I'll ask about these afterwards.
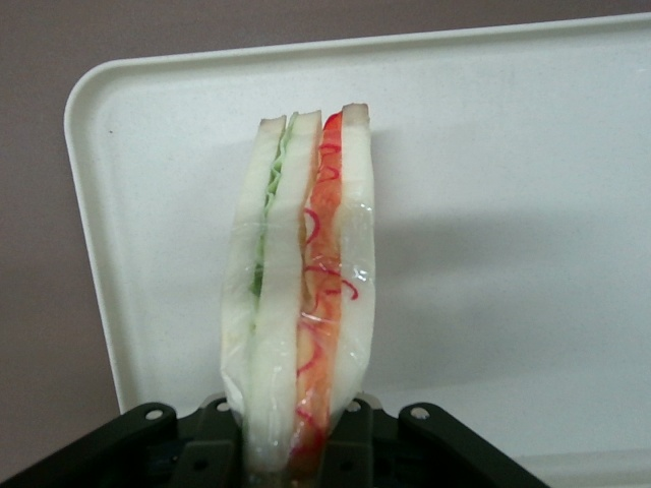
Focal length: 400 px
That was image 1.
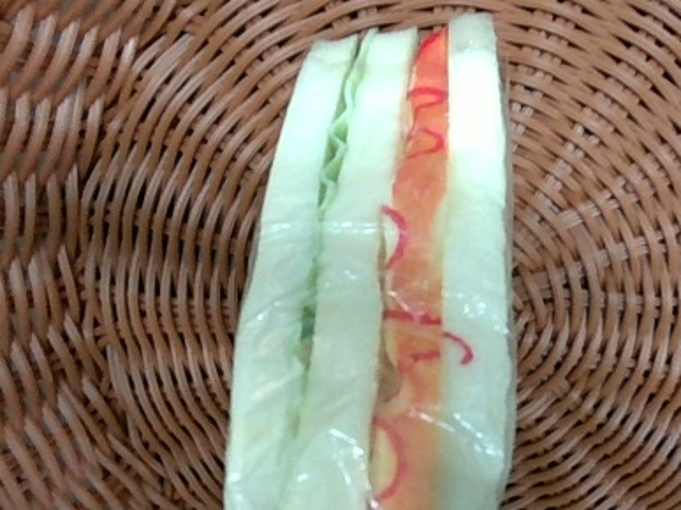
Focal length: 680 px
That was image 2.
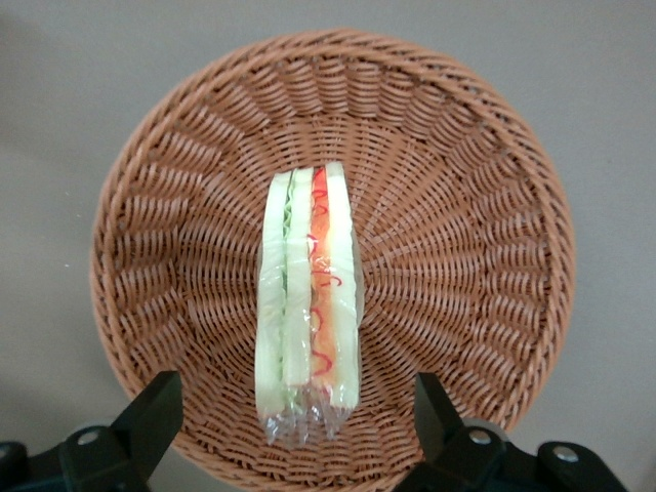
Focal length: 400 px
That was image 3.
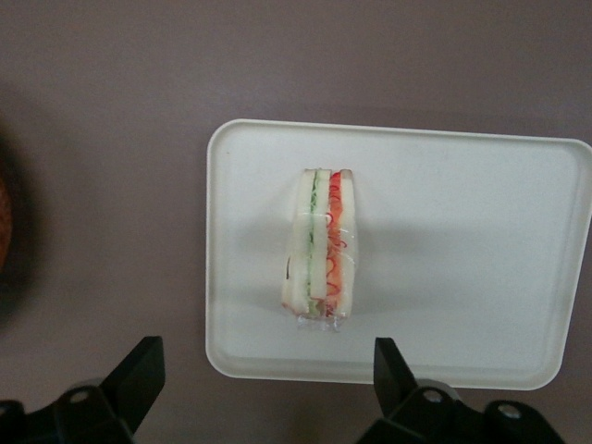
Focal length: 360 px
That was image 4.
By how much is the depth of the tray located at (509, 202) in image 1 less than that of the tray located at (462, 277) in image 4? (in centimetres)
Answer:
15.3 cm
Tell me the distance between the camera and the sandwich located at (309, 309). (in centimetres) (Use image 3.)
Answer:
about 18.7 cm
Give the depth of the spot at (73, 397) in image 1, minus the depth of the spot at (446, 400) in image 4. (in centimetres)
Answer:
14.0 cm
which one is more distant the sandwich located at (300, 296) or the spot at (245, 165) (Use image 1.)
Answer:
the spot at (245, 165)
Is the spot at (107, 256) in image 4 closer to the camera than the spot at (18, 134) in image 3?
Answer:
nope
